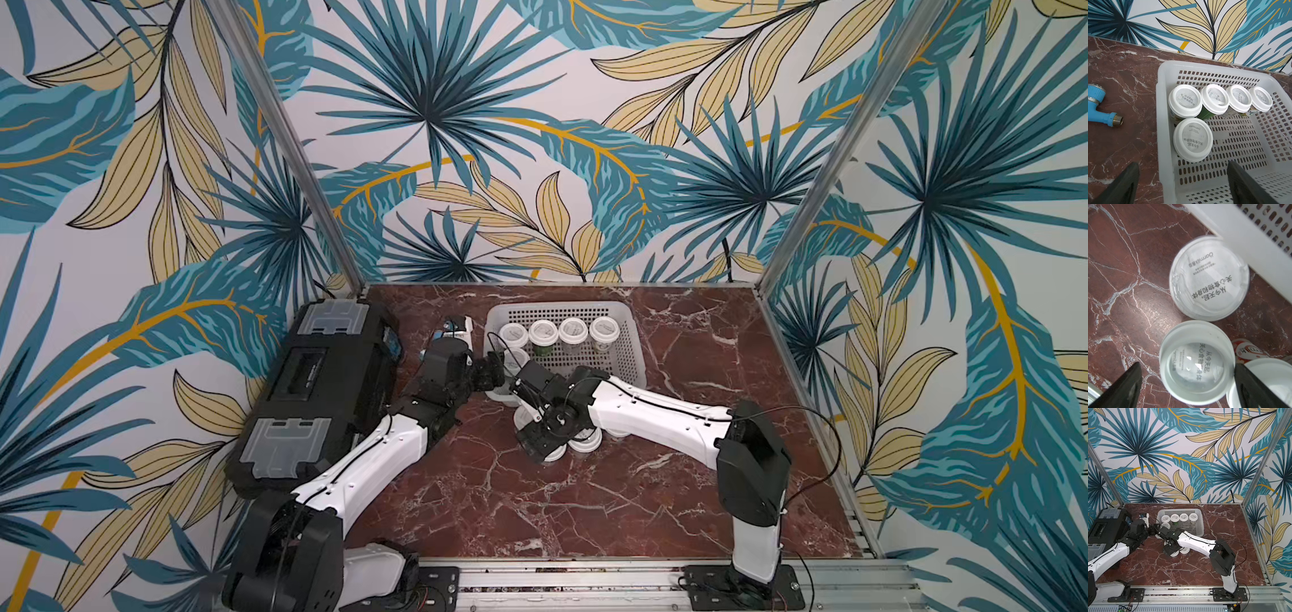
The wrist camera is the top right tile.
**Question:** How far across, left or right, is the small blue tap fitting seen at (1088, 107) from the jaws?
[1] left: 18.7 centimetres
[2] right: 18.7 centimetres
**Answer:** [1] left: 18.7 centimetres

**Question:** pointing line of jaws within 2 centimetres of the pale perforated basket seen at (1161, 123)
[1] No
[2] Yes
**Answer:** [1] No

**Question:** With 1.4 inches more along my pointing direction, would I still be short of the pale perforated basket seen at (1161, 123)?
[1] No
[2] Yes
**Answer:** [2] Yes

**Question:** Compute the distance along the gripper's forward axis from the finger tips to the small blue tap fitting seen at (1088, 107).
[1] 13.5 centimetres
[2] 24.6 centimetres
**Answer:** [1] 13.5 centimetres

